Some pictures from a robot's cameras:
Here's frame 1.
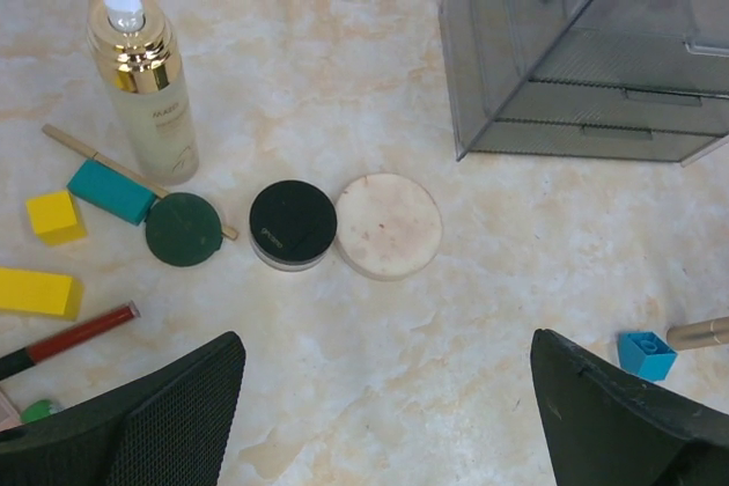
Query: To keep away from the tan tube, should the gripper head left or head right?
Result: Left
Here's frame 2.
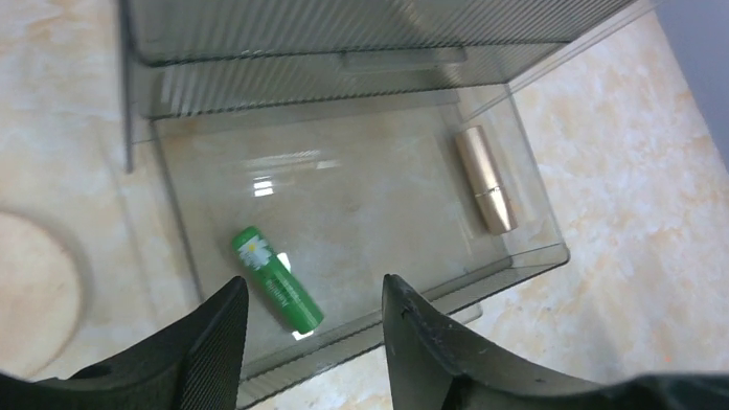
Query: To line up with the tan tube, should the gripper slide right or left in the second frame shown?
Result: Right
